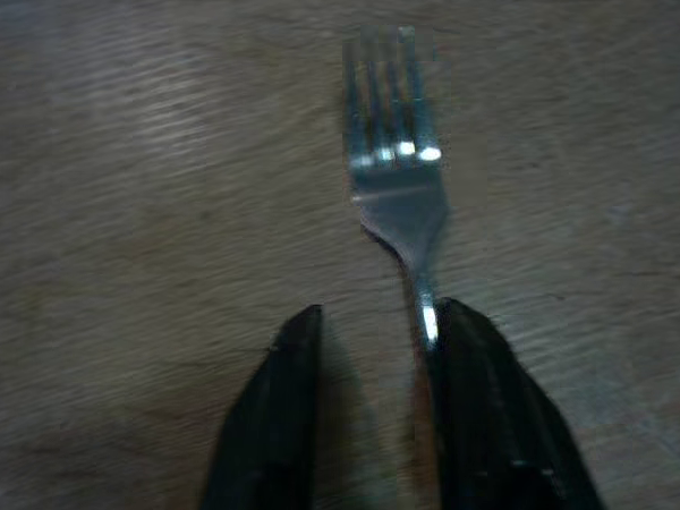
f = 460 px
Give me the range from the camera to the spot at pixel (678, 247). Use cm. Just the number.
11.2
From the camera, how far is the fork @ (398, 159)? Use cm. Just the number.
11.5
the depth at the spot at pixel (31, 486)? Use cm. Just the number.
10.2
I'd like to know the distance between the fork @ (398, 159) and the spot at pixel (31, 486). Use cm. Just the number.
11.3
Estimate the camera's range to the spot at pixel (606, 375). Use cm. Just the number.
10.5
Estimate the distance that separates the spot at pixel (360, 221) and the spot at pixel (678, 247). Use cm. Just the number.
7.8
